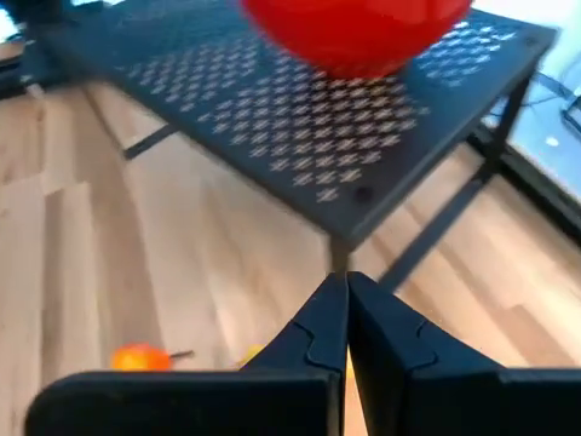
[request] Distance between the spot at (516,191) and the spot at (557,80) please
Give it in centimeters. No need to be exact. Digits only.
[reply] 182
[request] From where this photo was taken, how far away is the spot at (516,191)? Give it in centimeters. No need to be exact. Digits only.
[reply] 33
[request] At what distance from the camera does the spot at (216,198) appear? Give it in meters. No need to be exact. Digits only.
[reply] 0.38
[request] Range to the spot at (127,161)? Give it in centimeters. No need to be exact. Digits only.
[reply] 43
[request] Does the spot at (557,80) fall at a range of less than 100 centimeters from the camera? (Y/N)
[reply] N.
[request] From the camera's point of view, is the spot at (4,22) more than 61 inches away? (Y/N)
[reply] N.
